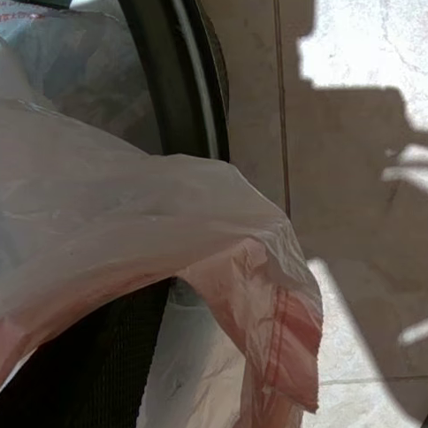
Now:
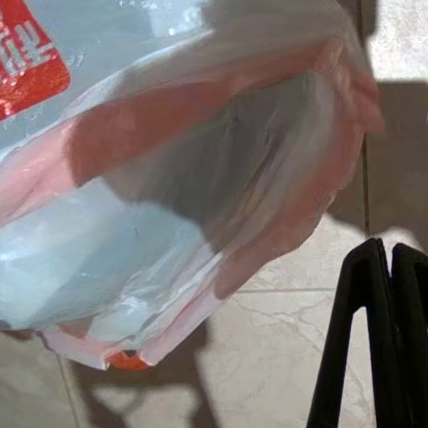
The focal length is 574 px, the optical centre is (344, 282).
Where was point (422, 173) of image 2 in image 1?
[354, 261]
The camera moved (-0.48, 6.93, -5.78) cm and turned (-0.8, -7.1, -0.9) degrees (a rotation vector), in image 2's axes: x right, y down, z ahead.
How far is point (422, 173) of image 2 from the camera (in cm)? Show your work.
Match in image 1: (354, 261)
Lens distortion: small
Without the rotation = (354, 261) rotated by (0.8, 7.1, 0.9) degrees = (426, 253)
Disparity in y = 253 - 173 = 80 px
Pixels from centre = 253 - 282 = -29 px
Depth = (focal length * move down - pixels from centre * move ahead) / disparity = (574 * 6.93 - (-29) * (-5.78)) / 80 = (3977.82 - 167.62) / 80 = 3810.2 / 80 = 47.6 cm
